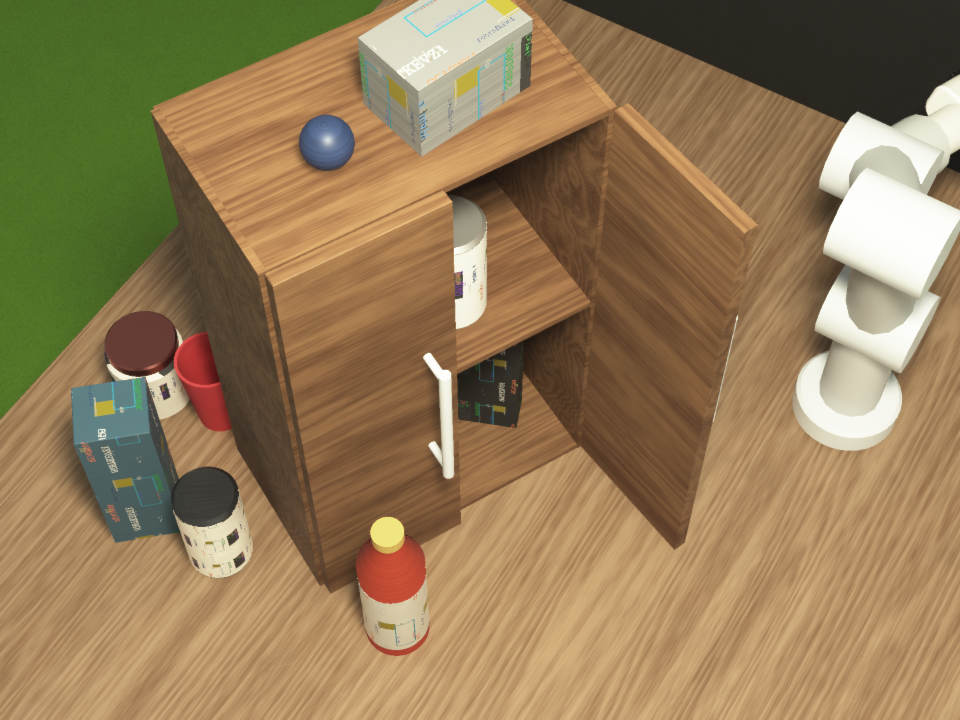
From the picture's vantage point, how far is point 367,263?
1.23 metres

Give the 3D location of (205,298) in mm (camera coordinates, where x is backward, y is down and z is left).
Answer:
(-1457, -56, 248)

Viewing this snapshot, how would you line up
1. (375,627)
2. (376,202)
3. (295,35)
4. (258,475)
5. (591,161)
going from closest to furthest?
1. (376,202)
2. (591,161)
3. (375,627)
4. (258,475)
5. (295,35)

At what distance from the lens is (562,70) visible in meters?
1.30

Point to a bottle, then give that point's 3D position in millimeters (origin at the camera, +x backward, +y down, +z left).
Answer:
(393, 589), at (-1473, 210, 79)

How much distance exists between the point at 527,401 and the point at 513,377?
108 millimetres

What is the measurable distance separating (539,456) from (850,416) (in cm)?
33.2

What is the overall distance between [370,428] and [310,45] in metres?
0.34

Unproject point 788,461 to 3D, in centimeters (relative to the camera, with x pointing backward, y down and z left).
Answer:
(-171.6, 10.8, -32.9)

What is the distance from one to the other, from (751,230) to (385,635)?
581mm

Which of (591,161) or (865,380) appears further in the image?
(865,380)

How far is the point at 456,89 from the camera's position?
4.006 feet

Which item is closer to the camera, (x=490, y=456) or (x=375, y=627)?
(x=375, y=627)

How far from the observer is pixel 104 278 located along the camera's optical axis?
8.698 ft

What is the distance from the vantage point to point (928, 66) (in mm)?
1836

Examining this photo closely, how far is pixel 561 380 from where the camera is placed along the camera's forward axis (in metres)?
1.67

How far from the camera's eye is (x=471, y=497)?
168.5 cm

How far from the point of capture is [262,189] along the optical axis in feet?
4.05
